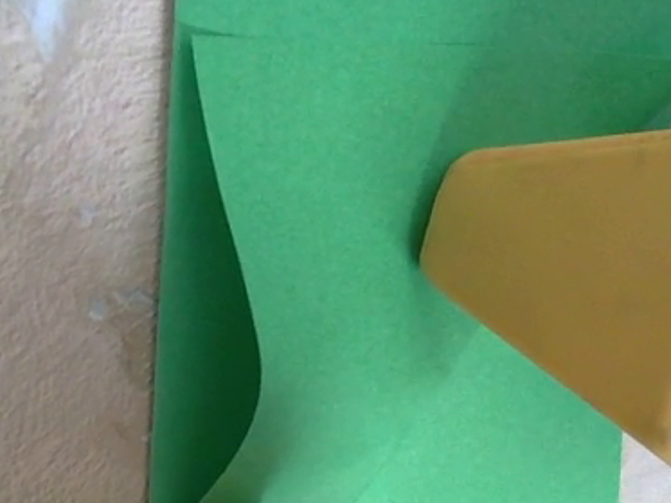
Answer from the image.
Q: Does the gap between the lens and the paper at (391, 87) exceed 14 cm? Reply YES or NO.
A: NO
Q: does the surface at (461, 227) sit closer to the lens than the surface at (27, 155) does
Reply YES or NO.
A: NO
Q: Is the surface at (22, 304) less than 4.6 cm out from the lens? Reply YES or NO.
A: NO
Q: From the camera, how far is the surface at (315, 114)? Tell me briefly.
A: About 8.1 cm.
Q: Please report the distance between the lens and the surface at (141, 128). Tell me briefly.
A: Maybe 6.8 cm.
Q: Could you estimate how far the surface at (294, 45) is from the camera? Tell me briefly.
A: Maybe 7.7 cm.
Q: Not the pixel distance, the real one: how far is the surface at (461, 227) from the paper at (391, 87)? Answer in a sentence.
A: They're about 2.0 cm apart.
Q: Does the surface at (283, 79) sit beyond the 3 cm mark from the camera? Reply YES or NO.
A: YES
